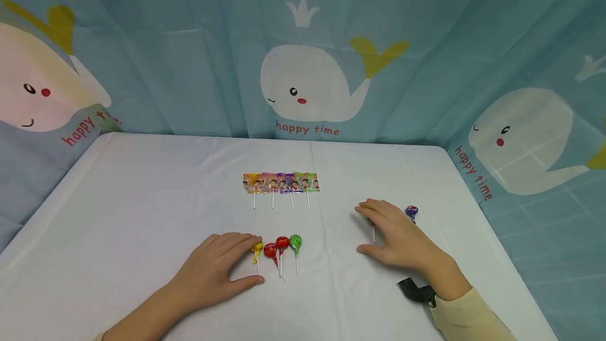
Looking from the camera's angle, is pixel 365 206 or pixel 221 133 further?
pixel 221 133

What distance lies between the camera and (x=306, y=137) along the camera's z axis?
0.646 meters

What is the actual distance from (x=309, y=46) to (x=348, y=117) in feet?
0.695

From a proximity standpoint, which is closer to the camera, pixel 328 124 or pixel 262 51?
pixel 262 51

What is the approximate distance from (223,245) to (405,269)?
358mm

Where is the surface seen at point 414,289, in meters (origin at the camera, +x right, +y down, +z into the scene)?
(0.190, 0.239, 0.398)

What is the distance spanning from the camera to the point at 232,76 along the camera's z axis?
48.4 centimetres

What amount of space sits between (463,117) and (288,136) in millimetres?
498

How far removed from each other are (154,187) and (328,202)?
1.313 ft

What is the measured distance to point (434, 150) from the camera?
69.1 cm

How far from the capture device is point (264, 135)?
652 mm

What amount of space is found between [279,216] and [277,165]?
0.161m

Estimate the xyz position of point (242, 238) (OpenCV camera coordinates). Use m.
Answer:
(-0.123, 0.139, 0.404)

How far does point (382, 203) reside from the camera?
0.481 metres

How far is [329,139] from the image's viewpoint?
66.2cm

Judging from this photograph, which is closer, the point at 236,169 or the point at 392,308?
the point at 392,308

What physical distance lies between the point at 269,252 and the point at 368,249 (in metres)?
0.195

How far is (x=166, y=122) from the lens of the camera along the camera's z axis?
0.583 metres

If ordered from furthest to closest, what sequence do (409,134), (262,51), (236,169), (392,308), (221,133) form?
(409,134)
(221,133)
(236,169)
(262,51)
(392,308)

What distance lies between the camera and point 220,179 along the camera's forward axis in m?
0.538

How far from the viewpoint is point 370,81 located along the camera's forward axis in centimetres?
49.0

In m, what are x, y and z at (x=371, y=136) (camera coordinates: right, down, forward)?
(0.192, -0.114, 0.672)

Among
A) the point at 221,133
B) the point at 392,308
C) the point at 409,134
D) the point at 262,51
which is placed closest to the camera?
the point at 392,308
